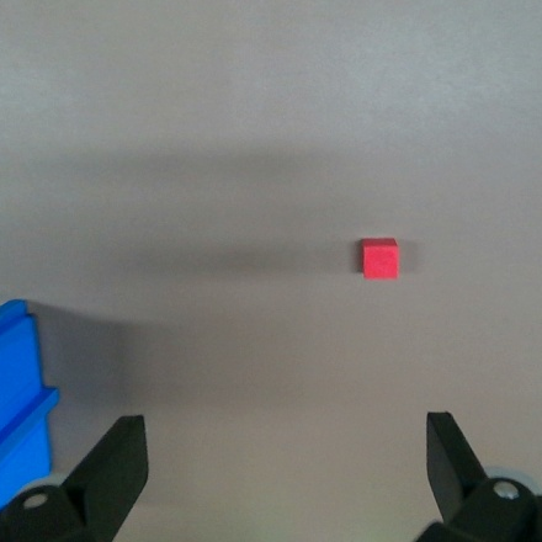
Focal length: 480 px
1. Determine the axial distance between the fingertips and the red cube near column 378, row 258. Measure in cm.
Approximately 33.1 centimetres.
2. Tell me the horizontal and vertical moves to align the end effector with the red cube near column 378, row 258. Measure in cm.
Go 7.6 centimetres to the right and 1.1 centimetres up.
